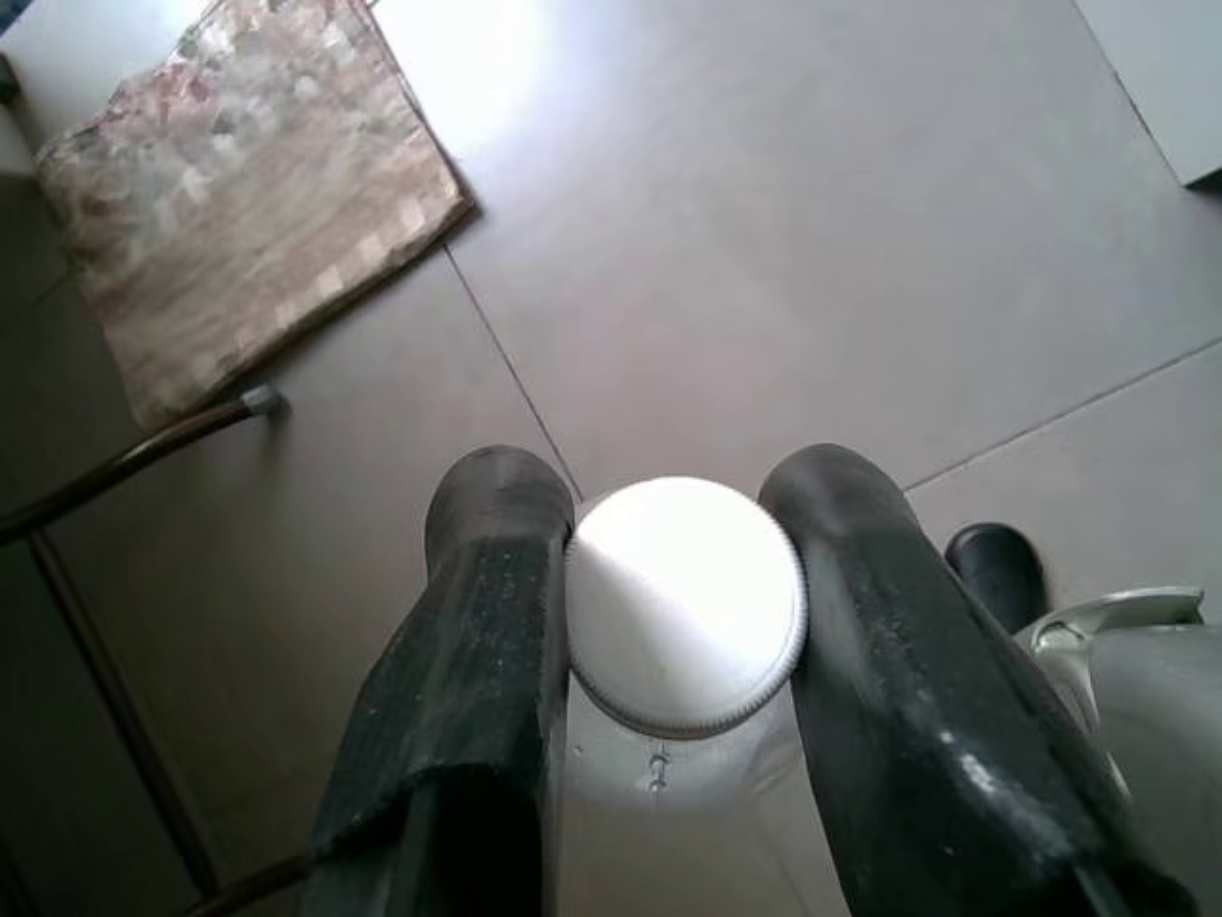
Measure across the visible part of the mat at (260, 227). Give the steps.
True size ≈ 30.0 cm
Edges: (152, 69), (322, 316)
Apparent size = √((322 − 152)² + (316 − 69)²) = 300 px
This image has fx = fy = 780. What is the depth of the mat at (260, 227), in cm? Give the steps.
Depth = focal length × true size / apparent size = 780 × 30.0 / 300 = 78.0 cm
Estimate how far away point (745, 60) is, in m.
0.609
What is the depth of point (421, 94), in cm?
67.9
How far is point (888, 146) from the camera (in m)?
0.593
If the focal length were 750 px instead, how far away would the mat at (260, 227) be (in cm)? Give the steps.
Depth = focal length × true size / apparent size = 750 × 30.0 / 300 = 75.0 cm
